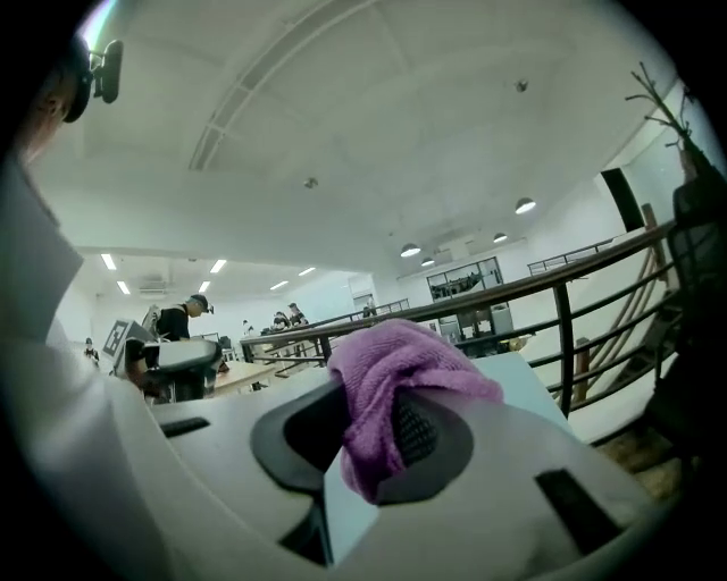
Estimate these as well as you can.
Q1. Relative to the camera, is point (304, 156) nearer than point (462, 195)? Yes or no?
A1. yes

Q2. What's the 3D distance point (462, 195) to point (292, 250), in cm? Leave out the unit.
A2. 419

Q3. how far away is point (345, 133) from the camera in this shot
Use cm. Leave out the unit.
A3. 200

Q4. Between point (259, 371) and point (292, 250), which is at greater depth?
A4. point (292, 250)

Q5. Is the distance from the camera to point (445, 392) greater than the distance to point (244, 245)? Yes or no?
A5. no

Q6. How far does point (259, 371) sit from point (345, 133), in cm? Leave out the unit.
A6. 309

